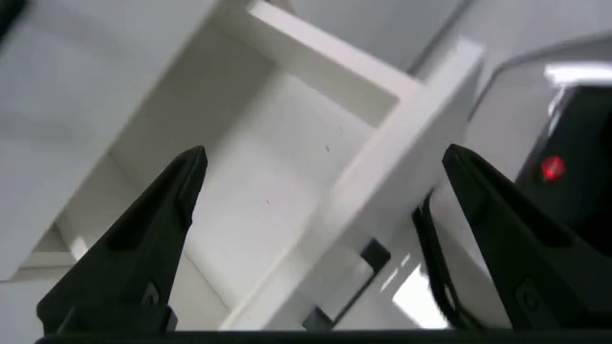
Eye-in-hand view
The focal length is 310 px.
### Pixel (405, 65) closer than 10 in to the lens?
no

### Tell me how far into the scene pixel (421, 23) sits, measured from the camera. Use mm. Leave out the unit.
528

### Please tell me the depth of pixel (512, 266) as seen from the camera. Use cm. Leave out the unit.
9.2

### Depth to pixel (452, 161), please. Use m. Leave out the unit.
0.125

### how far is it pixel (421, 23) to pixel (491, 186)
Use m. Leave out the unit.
0.517

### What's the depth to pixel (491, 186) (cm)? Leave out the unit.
10.4

